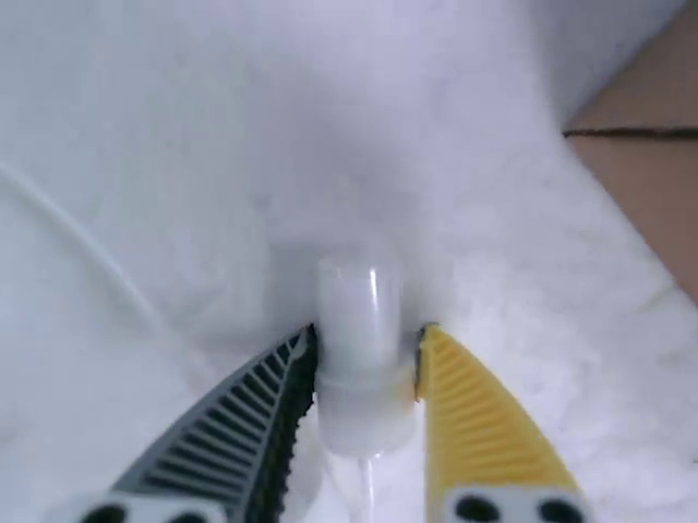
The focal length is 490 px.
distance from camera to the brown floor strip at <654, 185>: 11.1 centimetres.
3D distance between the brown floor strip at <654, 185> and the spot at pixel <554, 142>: 3.0 centimetres.
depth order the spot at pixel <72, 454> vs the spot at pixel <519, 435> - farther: The spot at pixel <72, 454>.
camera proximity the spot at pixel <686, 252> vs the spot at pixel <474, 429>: The spot at pixel <474, 429>.
